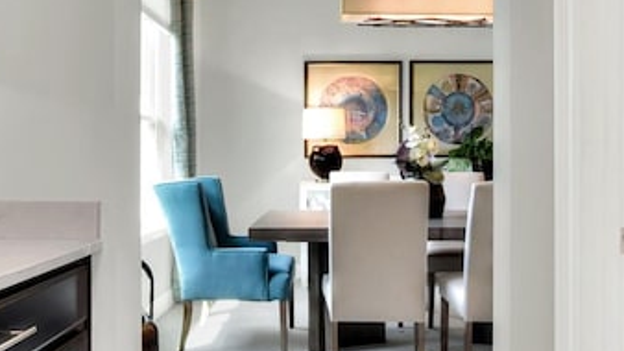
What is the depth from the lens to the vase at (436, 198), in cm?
405.5
